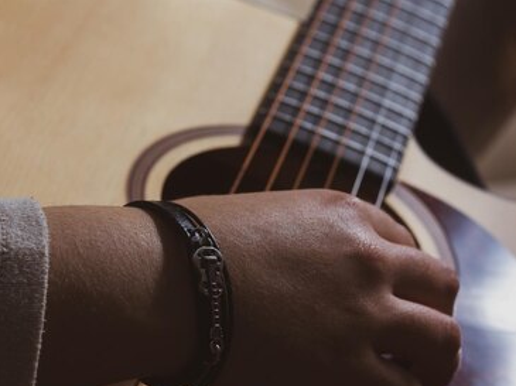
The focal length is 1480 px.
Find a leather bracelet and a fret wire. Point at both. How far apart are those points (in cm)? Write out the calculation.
Leather bracelet: pixel (204, 300), depth ≈ 46.5 cm
Fret wire: pixel (355, 106), depth ≈ 62.2 cm
Offset in the image plane ≈ 9.9 cm
Depth offset = 62.2 - 46.5 = 15.7 cm
Straight-line distance = √(offset in the image plane² + depth offset²) = √(9.9² + 15.7²) = 18.6 cm
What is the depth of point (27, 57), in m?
0.607
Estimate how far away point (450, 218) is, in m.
0.603
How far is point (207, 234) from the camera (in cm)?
47.8
